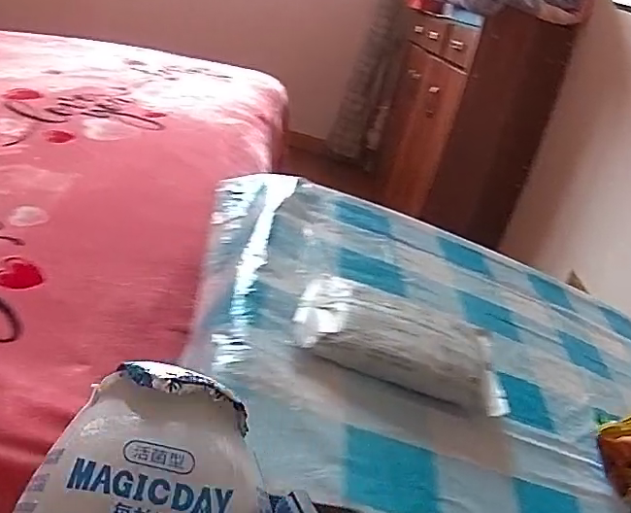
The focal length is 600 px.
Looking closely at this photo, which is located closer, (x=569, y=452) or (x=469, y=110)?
(x=569, y=452)

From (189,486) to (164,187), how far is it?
0.692m

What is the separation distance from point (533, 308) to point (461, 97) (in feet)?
4.299

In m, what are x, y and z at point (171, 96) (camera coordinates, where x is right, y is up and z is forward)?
(-0.290, 0.347, 1.220)

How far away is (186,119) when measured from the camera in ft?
3.454

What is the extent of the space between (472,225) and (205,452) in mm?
1905

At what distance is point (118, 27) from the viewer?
8.647 ft

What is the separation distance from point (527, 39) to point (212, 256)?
1.529 meters

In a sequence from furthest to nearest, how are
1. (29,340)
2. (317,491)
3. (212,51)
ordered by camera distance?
(212,51)
(29,340)
(317,491)

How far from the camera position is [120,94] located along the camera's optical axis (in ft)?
3.782

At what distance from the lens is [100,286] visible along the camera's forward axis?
0.526m

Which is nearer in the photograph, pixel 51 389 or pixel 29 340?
pixel 51 389

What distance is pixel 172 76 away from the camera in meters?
1.453

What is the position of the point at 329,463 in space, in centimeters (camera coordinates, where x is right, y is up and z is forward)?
(1.0, -10.0, 28.0)

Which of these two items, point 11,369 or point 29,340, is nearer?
point 11,369

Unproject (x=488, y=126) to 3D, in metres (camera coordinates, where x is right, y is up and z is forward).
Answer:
(0.555, 0.406, 1.779)

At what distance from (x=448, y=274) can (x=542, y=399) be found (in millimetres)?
163

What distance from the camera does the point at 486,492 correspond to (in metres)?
0.307

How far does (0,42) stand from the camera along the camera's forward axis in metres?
1.554

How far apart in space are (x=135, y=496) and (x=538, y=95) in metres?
1.884

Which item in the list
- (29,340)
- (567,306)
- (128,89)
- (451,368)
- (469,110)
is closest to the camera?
(451,368)

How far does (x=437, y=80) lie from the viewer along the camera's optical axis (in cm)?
197.7

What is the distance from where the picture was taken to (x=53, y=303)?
48.4 centimetres
